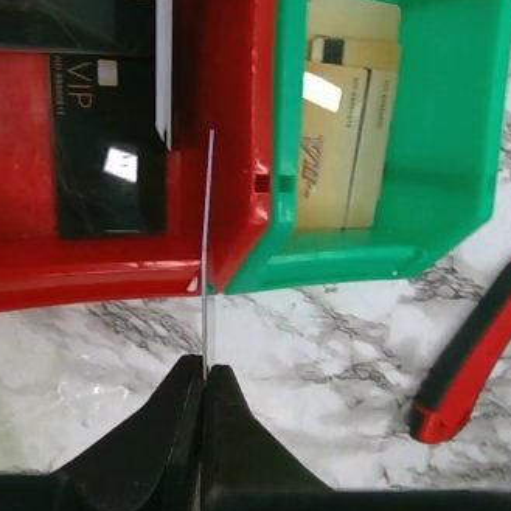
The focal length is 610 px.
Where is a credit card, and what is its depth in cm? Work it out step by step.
Location: (107, 143)
Endpoints: (105, 57), (113, 236)
Apparent span = sqrt((113 - 105)^2 + (236 - 57)^2) = 179 px
True span ≈ 8.0 cm
Distance = focal length * true span / apparent span = 610 * 8.0 / 179 = 27.3 cm
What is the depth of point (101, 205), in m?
0.286
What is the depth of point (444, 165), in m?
0.303
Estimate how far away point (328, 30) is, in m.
0.302
